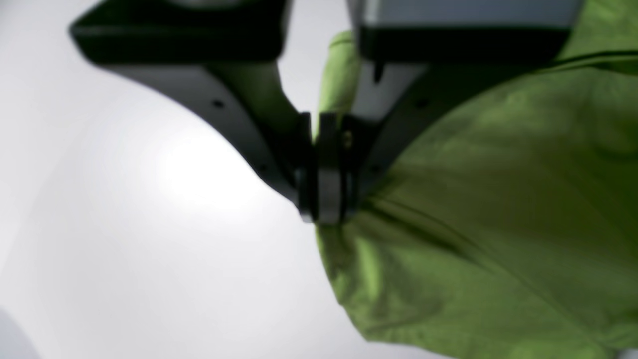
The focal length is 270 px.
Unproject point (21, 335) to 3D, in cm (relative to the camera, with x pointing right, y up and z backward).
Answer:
(-29.4, -15.4, -24.8)

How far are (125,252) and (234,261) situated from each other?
0.334 feet

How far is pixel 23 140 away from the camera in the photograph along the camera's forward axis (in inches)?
11.07

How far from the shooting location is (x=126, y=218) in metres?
0.244

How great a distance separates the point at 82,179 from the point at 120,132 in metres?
0.058

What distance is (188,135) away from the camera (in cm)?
24.3

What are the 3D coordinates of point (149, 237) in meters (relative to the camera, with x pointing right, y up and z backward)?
(-0.148, -0.050, -0.237)

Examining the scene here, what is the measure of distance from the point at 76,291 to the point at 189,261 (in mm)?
116

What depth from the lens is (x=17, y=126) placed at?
286 millimetres

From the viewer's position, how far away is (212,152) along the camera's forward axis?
237 mm

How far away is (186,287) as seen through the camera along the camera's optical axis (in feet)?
0.737

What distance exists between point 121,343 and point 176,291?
0.218ft

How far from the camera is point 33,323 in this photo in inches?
9.74

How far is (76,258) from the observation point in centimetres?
24.7

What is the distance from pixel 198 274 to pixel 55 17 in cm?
34.2

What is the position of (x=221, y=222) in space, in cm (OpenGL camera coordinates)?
(-8.3, -3.6, -22.8)

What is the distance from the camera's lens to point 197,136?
241 millimetres

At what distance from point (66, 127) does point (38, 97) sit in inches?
2.50
